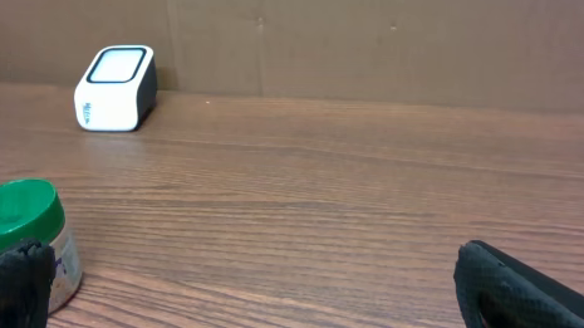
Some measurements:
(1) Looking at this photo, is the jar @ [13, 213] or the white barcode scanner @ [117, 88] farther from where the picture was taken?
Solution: white barcode scanner
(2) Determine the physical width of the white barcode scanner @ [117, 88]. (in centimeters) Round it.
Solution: 11
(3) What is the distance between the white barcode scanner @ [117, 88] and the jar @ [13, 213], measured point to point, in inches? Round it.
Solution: 11
